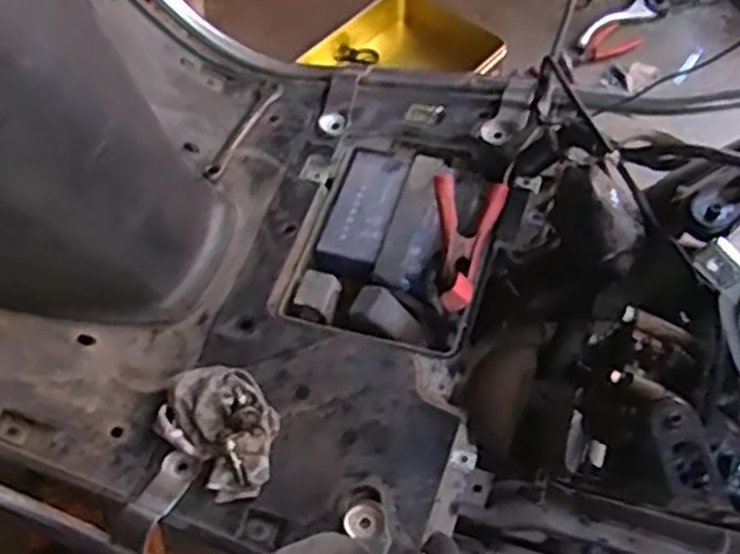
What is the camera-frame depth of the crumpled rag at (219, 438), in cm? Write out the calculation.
Opposite edges: (218, 366), (218, 503)
Physical span across the view ≈ 9.9 cm
Span in the image = 503 − 366 = 137 px
Focal length ≈ 790 px
Depth = focal length × physical span / span in the image = 790 × 9.9 / 137 = 57.1 cm
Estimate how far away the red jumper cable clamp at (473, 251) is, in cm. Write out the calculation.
Opposite edges: (491, 185), (464, 310)
Physical span across the view ≈ 9.9 cm
Span in the image = √((491 − 464)² + (310 − 185)²) = 128 px
Depth = focal length × physical span / span in the image = 790 × 9.9 / 128 = 61.1 cm
